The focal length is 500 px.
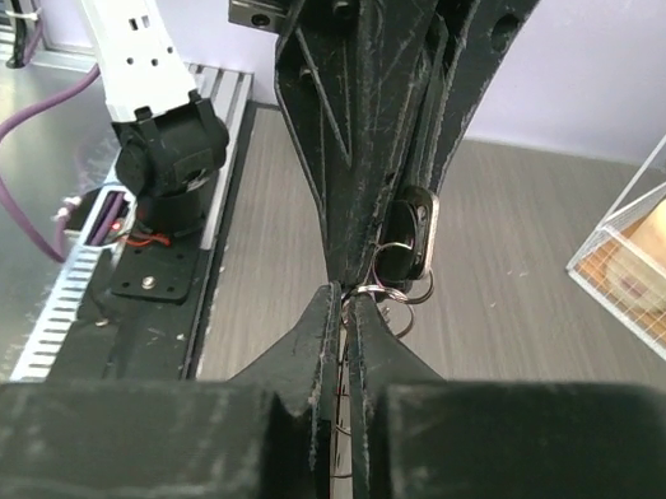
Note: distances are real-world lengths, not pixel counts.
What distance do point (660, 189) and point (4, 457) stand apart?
70.1 cm

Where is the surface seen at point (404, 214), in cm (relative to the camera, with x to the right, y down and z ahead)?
(1.9, -0.9, 13.4)

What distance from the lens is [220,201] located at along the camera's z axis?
0.554 meters

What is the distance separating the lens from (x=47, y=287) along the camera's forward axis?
45.6cm

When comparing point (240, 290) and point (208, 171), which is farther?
point (240, 290)

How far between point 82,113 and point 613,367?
0.669m

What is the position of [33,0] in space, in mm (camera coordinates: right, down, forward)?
(-384, -320, 644)

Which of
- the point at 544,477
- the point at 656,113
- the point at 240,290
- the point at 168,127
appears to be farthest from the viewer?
the point at 656,113

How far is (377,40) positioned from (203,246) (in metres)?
0.423

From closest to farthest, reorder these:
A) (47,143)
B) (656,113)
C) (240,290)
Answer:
(240,290), (47,143), (656,113)

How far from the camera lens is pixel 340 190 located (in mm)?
146

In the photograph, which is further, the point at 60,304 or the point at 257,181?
the point at 257,181

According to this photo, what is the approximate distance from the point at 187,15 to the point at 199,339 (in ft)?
1.511

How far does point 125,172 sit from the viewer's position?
43.6cm

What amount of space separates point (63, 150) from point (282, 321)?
12.97 inches

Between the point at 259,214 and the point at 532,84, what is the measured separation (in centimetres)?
46.2

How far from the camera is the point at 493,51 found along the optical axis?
0.124 m

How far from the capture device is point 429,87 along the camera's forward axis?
125 millimetres

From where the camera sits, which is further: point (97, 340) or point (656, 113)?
point (656, 113)

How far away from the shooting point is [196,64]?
2.377 feet

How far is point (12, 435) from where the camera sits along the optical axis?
33 mm

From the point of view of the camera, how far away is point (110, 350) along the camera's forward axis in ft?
1.391

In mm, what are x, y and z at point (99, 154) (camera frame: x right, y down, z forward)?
(-266, -109, 576)
